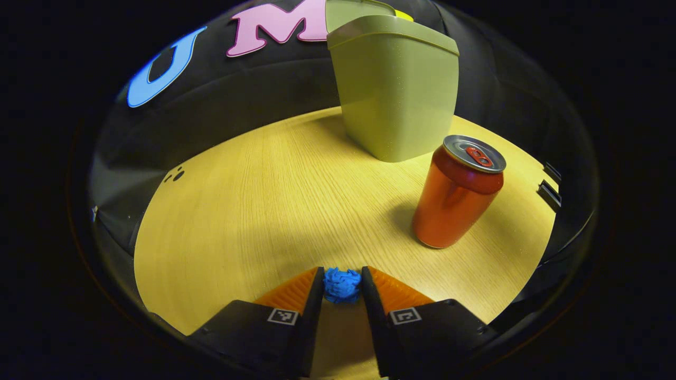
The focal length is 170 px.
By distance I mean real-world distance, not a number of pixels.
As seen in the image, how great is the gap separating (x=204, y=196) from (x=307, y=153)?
0.23 metres

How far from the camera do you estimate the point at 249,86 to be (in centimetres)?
33.6

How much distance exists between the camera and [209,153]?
1.351 ft

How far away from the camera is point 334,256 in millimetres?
158

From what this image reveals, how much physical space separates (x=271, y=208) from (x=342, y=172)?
4.79 inches

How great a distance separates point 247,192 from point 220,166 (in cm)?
18.0

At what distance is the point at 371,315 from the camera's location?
0.07 m

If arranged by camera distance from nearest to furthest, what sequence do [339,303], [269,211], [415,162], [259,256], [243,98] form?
1. [339,303]
2. [259,256]
3. [269,211]
4. [415,162]
5. [243,98]

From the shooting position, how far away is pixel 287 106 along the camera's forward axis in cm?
46.7

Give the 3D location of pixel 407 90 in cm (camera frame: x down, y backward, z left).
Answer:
(-15.5, -16.6, -8.9)

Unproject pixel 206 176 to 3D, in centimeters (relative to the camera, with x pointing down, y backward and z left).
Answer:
(-5.3, -31.0, 31.5)

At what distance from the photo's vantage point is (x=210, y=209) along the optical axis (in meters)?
0.23

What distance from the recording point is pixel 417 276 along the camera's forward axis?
129mm

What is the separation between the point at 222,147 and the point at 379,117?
0.48 meters

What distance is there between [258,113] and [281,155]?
269 millimetres

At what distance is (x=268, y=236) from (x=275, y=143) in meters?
0.28

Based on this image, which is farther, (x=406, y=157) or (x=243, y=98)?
(x=243, y=98)

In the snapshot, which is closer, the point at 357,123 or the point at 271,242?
the point at 271,242

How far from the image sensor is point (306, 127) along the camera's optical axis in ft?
1.39

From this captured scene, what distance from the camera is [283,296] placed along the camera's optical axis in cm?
8.4

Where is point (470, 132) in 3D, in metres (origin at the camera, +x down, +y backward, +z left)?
(-0.206, -0.343, -0.376)

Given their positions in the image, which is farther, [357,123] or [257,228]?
[357,123]

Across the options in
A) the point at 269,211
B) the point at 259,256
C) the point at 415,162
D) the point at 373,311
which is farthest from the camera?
the point at 415,162
